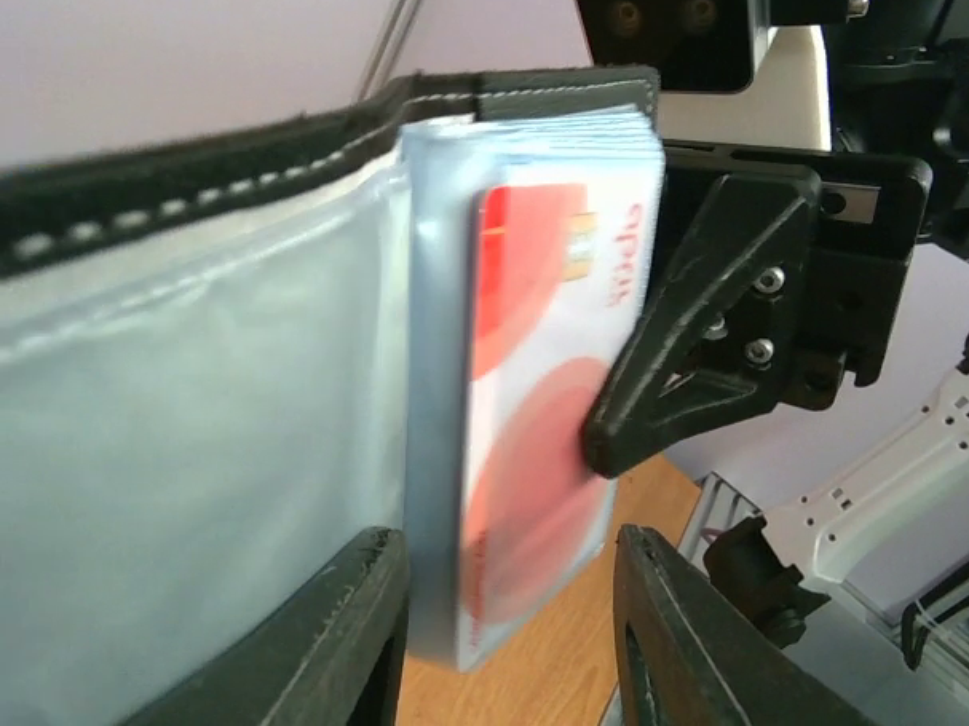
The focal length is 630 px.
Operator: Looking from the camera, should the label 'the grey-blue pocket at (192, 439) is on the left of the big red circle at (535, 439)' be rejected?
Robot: No
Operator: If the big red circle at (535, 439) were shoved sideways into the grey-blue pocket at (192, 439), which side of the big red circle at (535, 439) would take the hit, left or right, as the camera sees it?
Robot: Left
